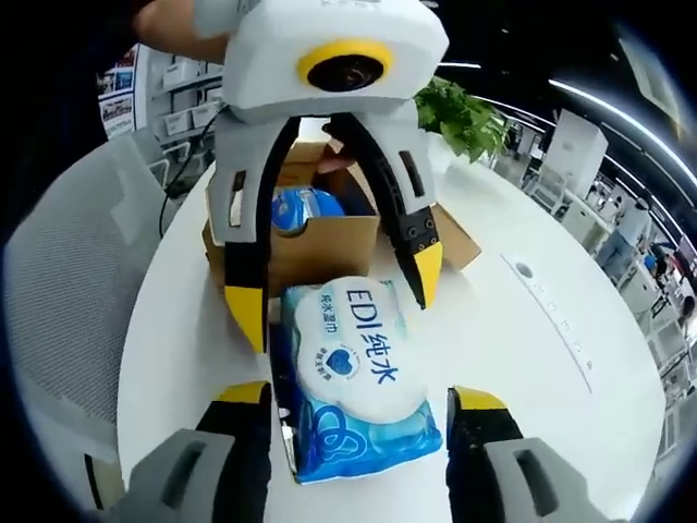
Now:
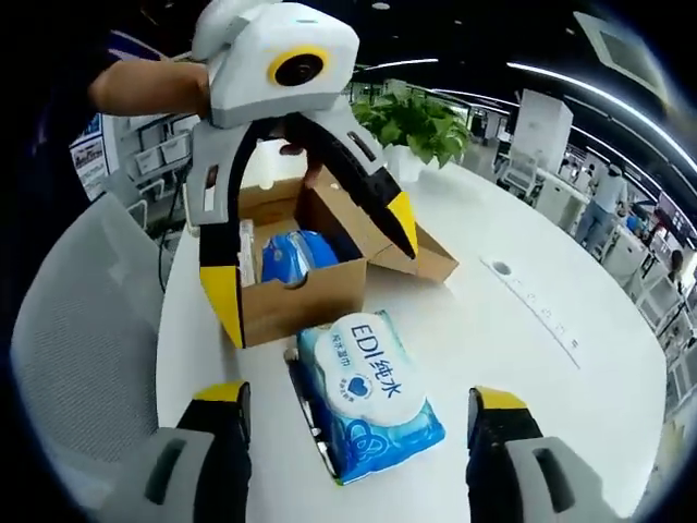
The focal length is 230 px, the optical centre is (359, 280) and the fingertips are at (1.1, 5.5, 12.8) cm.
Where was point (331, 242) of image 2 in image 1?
[343, 202]
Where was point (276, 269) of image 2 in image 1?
[277, 220]
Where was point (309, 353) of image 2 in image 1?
[290, 311]
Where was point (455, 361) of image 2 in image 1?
[463, 357]
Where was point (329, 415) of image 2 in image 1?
[299, 395]
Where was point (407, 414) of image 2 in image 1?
[399, 411]
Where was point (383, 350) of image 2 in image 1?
[382, 322]
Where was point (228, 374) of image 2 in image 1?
[202, 331]
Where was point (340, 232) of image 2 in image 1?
[356, 195]
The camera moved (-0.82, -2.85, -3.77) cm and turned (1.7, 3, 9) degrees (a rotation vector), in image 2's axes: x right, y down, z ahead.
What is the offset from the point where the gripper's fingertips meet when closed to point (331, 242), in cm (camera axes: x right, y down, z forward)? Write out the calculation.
Match in image 1: (343, 202)
Lens distortion: small
Without the rotation = (343, 202) rotated by (-1.7, -3, -9) degrees = (320, 213)
Disparity in y = 213 - 242 = -29 px
Pixels from centre = 213 - 280 = -67 px
Depth = (focal length × move down - pixels from centre × move ahead) / disparity = (230 × (-2.85) - (-67) × (-3.77)) / (-29) = (-655.5 - 252.59) / (-29) = -908.09 / (-29) = 31.3 cm
Right of the camera = (x - centre x) × depth / focal length = (331 - 359) × 31.3 / 230 = -3.8 cm
Down from the camera = (y - centre y) × depth / focal length = (242 - 280) × 31.3 / 230 = -5.2 cm
Offset = (right, down, depth) - fingertips = (-3.8, -5.2, 31.3) - (1.1, 5.5, 12.8) = (-4.9, -10.7, 18.5) cm
If I closed now, would that point be between the fingertips? no
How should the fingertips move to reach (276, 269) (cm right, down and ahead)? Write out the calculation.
Match in image 1: (277, 220)
Lens distortion: too large to triangulate
Depth ≈ 27.8 cm
Right of the camera ≈ -10.6 cm
Down from the camera ≈ -1.3 cm
Offset = (right, down, depth) - fingertips = (-10.6, -1.3, 27.8) - (1.1, 5.5, 12.8) = (-11.7, -6.8, 15.0) cm
If I closed now, would that point be between the fingertips? no
